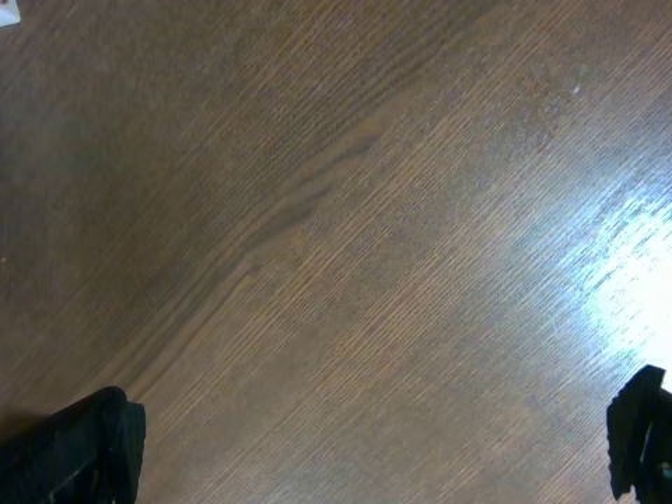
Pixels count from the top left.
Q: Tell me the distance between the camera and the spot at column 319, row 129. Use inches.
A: 10.1 inches
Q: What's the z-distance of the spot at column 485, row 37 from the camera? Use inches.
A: 9.7 inches
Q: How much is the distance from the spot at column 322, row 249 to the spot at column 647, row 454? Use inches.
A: 7.9 inches
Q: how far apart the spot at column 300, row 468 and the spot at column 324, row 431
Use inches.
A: 1.1 inches
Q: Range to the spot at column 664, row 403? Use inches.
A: 3.1 inches
